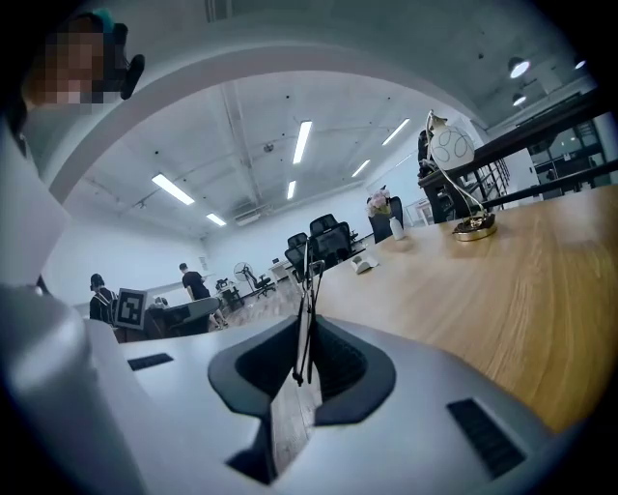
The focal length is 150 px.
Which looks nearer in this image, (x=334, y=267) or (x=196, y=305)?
(x=196, y=305)

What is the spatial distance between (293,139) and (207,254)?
5.418 meters

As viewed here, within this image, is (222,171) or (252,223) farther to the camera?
(252,223)

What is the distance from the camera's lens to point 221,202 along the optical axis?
14.713 feet

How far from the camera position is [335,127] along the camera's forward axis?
136.40 inches

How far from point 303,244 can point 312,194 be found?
428.2 cm

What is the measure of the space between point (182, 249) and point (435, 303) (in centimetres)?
611.9

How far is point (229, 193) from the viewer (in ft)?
13.992

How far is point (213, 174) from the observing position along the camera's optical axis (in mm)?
3162

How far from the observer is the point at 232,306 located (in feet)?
15.132

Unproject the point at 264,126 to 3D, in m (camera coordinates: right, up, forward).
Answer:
(-0.991, 2.660, 2.617)

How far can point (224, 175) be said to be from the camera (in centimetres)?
340.2

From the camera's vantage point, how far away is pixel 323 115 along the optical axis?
2.903 m

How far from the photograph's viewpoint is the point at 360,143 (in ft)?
15.395

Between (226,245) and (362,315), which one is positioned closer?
(362,315)

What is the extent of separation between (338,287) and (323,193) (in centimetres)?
584.5

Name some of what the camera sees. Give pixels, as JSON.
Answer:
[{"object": "glasses", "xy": [307, 290]}]

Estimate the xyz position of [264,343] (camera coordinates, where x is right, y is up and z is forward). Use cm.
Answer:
(-2.4, -5.3, 6.9)
